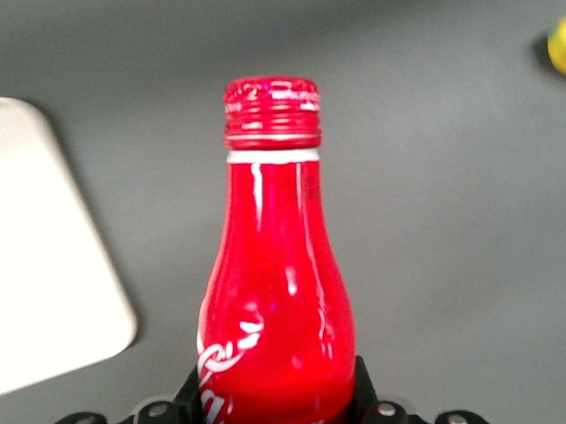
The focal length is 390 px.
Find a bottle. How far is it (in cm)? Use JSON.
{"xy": [274, 339], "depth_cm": 10.5}
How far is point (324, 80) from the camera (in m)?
0.369
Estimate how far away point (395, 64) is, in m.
0.370
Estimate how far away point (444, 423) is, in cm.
9.9
